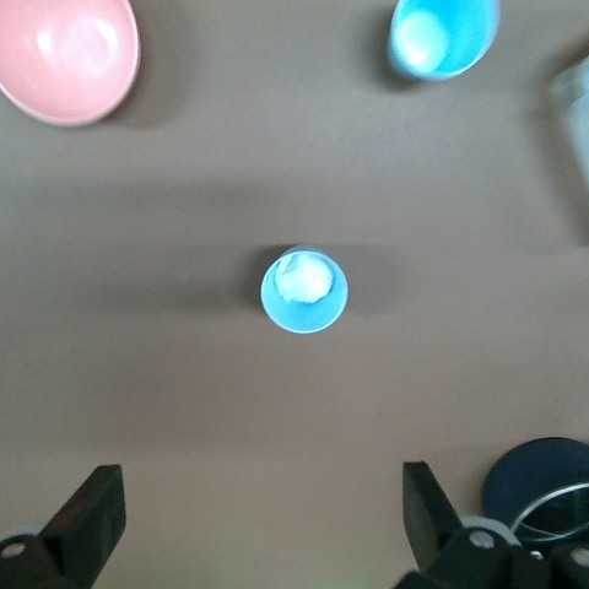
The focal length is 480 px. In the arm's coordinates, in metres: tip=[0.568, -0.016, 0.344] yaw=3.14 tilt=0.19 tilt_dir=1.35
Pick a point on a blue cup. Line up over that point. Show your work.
Blue cup: at (306, 285)
Going straight down, the gripper lands at: (294, 260)
Error right in the image: about 0.011 m
Error up in the image: about -0.025 m
Image right, in the arm's axes = (cos(yaw), sin(yaw)) = (cos(3.14), sin(3.14)) = (-1.000, 0.002)
Image up, in the arm's axes = (-sin(yaw), cos(yaw)) = (-0.002, -1.000)
Move = error right * image right + error up * image up = 0.011 * (-1.000, 0.002) + (-0.025) * (-0.002, -1.000) = (-0.011, 0.025) m
New position = tip + move = (0.568, -0.016) + (-0.011, 0.025) = (0.557, 0.009) m
Length of the move = sqrt((-0.011)^2 + 0.025^2) = 0.027 m
Lined up before moving (within 0.02 m)? 0.027 >= 0.02, so no
